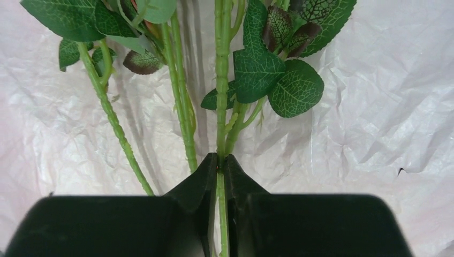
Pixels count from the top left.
Taken left-right from the claw, the leafy stem at <97, 80> is located 7.3 cm to the left.
The estimated depth of the leafy stem at <97, 80> from the camera is 13.8 cm.
